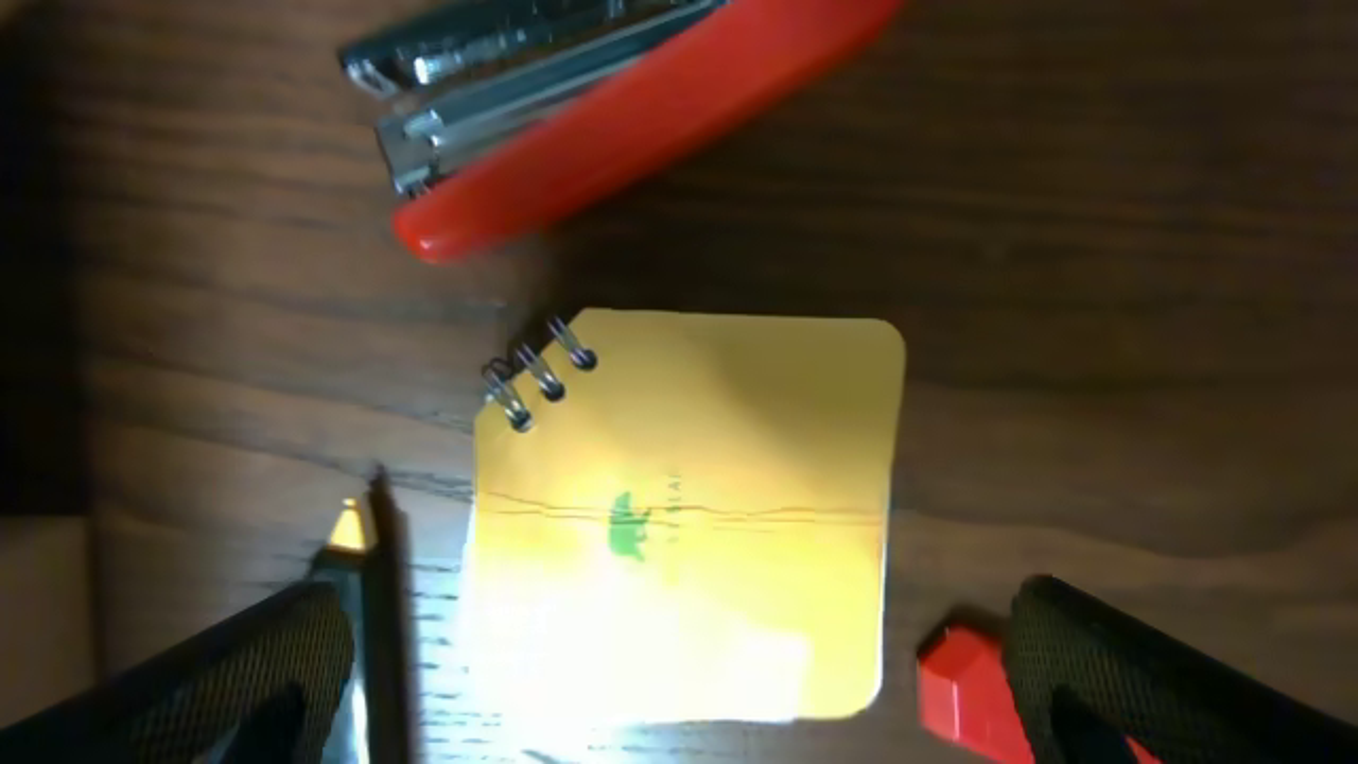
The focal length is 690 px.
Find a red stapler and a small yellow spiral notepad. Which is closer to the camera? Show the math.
Red stapler: at (616, 96), depth ≈ 11.9 cm
Small yellow spiral notepad: at (690, 510), depth ≈ 14.3 cm
Depths: 11.9 < 14.3
Answer: red stapler
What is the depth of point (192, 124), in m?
0.14
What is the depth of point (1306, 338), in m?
0.15
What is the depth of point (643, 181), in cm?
14.2
